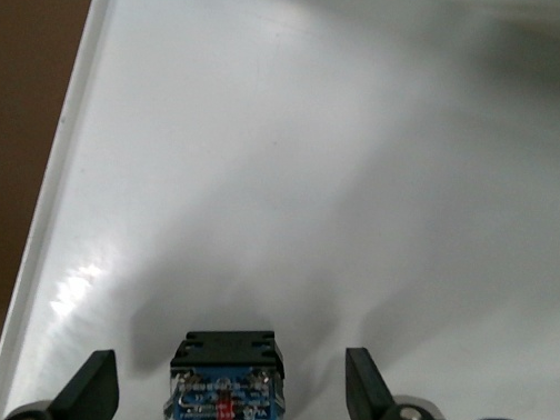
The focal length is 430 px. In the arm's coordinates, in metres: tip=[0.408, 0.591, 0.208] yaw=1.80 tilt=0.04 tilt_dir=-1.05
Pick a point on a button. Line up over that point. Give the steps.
Button: at (226, 401)
Spot straight below the gripper: (231, 359)
Error right in the image ≈ 0.001 m
Error up in the image ≈ -0.002 m
Image right, in the arm's axes = (cos(yaw), sin(yaw)) = (cos(1.80), sin(1.80)) = (-0.227, 0.974)
Image up, in the arm's axes = (-sin(yaw), cos(yaw)) = (-0.974, -0.227)
Move = error right · image right + error up · image up = 0.001 · (-0.227, 0.974) + (-0.002) · (-0.974, -0.227) = (0.002, 0.001) m
Target = tip + move = (0.408, 0.591) + (0.002, 0.001) = (0.410, 0.592) m
Length of the move = √(0.002² + 0.001²) = 0.002 m
Lined up already (within 0.02 m)? 0.002 < 0.02, so yes
